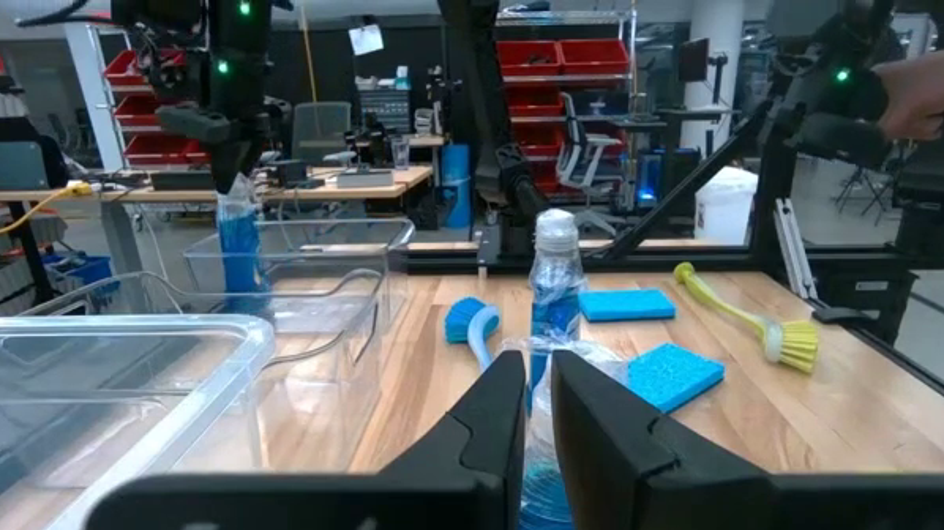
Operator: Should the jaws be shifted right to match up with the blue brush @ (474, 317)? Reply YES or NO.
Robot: NO
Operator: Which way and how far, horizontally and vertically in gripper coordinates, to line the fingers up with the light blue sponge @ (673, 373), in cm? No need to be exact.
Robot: right 15 centimeters and down 17 centimeters
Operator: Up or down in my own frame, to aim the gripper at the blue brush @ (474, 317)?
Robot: down
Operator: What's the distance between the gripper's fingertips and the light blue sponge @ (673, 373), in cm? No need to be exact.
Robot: 38 centimeters
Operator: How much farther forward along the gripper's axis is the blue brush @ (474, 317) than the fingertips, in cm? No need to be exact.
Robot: 41 centimeters
